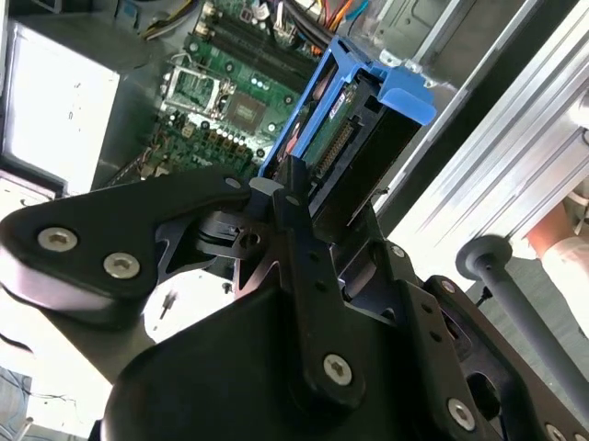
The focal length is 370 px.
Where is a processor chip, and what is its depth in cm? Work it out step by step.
Pixel: (246, 110)
Edge pixels: (229, 105), (260, 120)
Span in pixels = √((260 - 229)² + (120 - 105)²) = 34 px
Real span ≈ 4.0 cm
Distance = focal length × real span / span in pixels = 370 × 4.0 / 34 = 43.5 cm
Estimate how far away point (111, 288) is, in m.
0.064
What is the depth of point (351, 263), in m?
0.137
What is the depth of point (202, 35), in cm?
37.8
